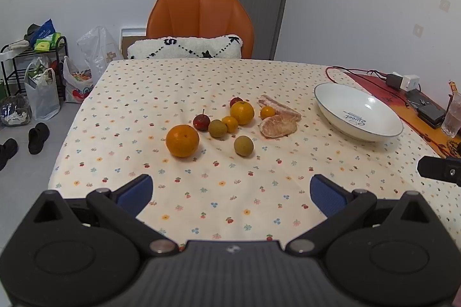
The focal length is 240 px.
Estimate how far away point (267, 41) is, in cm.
216.4
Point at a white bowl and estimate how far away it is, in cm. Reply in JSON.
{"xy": [359, 114], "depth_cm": 48.4}
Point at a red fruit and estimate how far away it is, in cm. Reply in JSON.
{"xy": [202, 120], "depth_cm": 35.7}
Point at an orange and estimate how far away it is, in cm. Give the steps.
Position in the image: (183, 139)
Endpoints: (167, 148), (197, 133)
Apparent size = √((197 - 167)² + (148 - 133)²) = 34 px
Physical size ≈ 4.3 cm
Depth = focal length · physical size / apparent size = 240 · 4.3 / 34 = 30.4 cm
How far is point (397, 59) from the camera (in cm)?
96.6
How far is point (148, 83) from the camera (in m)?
0.474
